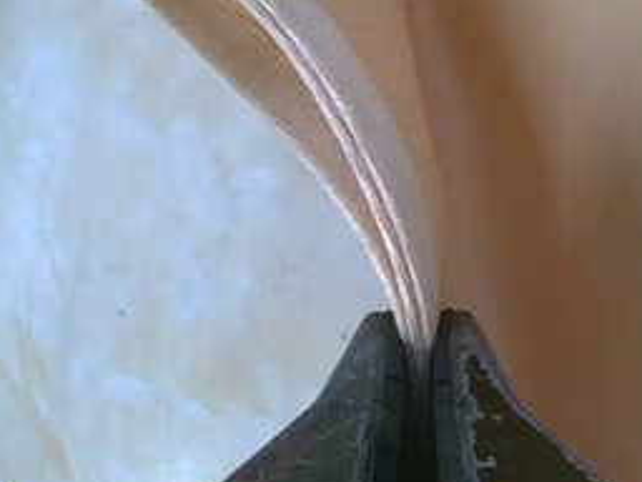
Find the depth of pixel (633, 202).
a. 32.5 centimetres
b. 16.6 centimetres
b
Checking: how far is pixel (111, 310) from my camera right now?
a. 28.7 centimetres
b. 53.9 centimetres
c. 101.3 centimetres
a
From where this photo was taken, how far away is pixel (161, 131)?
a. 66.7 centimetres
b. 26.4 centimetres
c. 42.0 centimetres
b
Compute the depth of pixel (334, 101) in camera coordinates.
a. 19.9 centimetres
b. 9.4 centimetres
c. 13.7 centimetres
c
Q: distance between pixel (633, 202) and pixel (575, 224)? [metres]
0.012 metres
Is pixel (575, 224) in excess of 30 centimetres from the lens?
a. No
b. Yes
a
